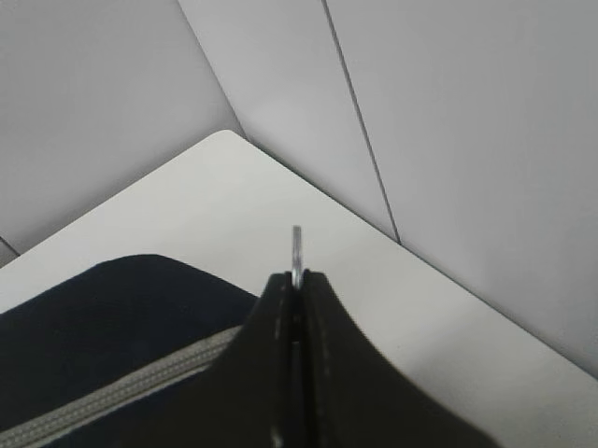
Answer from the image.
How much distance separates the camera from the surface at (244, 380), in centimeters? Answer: It's 7.2 cm away.
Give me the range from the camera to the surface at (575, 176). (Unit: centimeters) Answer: About 19.5 cm from the camera.
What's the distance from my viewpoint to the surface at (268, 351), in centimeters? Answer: Depth: 8.1 cm.
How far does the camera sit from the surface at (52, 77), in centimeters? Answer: Roughly 61.6 cm from the viewpoint.
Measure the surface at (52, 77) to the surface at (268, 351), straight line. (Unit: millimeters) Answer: roughly 657 mm
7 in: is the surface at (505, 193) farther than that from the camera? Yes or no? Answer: Yes
